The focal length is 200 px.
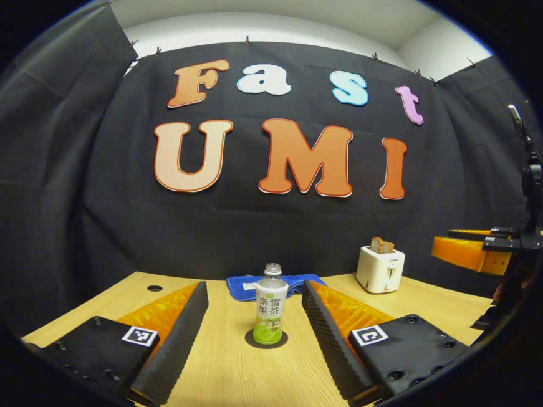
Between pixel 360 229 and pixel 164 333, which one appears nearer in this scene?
pixel 164 333

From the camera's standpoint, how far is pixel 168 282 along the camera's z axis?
0.592 metres

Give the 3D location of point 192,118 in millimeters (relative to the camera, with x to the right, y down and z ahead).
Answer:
(-306, -384, 675)

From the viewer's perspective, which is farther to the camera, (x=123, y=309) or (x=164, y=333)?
(x=123, y=309)

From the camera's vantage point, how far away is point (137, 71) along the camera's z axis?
66.6cm

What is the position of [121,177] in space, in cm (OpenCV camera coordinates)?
(-56.8, -11.3, 59.9)

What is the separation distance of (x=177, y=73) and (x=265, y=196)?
0.855m

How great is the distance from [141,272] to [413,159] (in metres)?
1.348

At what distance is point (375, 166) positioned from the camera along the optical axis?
2.442 ft

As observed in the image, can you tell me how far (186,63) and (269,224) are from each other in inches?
39.99

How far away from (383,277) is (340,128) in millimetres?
650

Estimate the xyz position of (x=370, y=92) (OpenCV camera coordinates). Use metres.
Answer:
(0.510, -0.619, 0.762)

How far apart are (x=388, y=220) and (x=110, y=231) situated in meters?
1.155

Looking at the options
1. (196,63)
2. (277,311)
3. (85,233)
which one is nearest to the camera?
(277,311)

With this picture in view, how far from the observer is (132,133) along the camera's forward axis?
614mm

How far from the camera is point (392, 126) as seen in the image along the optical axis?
0.766 m

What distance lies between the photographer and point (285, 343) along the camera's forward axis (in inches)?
12.07

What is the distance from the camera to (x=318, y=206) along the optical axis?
71.5 centimetres

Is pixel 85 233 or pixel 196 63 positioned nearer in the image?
pixel 85 233

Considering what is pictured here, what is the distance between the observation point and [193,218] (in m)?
0.650

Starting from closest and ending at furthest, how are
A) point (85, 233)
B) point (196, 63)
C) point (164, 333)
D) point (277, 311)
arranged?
point (164, 333) → point (277, 311) → point (85, 233) → point (196, 63)

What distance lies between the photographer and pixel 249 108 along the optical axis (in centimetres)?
70.1

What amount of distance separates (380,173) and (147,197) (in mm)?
930
